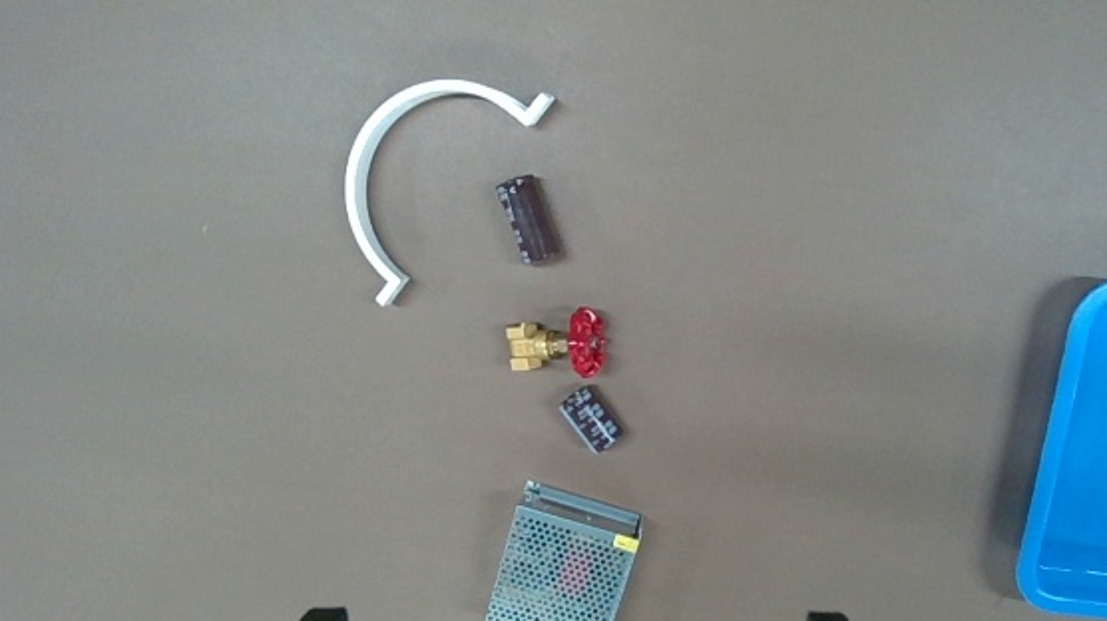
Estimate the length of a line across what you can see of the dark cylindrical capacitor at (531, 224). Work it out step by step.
True size ≈ 6.4 cm
Edge pixels: (513, 178), (546, 261)
Size in the image = sqrt((546 - 513)^2 + (261 - 178)^2) = 89 px
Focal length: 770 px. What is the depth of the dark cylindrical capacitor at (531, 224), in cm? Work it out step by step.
Distance from the camera = focal length * true size / size in the image = 770 * 6.4 / 89 = 55.4 cm
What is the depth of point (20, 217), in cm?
59.9
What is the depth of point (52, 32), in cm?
57.1
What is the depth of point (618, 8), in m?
0.554
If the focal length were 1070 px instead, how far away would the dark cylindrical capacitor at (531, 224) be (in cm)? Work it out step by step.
Distance from the camera = focal length * true size / size in the image = 1070 * 6.4 / 89 = 76.9 cm
